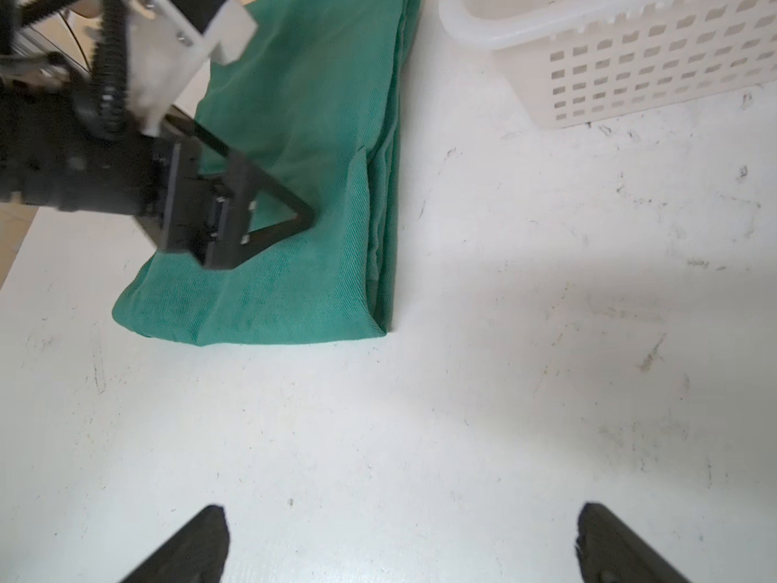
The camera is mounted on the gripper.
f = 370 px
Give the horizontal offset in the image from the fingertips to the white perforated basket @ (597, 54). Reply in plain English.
I need to move sideways to line up with the white perforated basket, and the move is 9.9 cm to the right.

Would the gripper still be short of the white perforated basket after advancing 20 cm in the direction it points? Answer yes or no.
No.

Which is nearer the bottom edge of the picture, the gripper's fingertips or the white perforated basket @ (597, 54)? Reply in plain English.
The gripper's fingertips are closer to the bottom edge than the white perforated basket @ (597, 54).

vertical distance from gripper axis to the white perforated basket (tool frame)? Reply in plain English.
On the wrist cam picture, the white perforated basket is away from where the fingers aim, vertically, by 11.2 cm up.

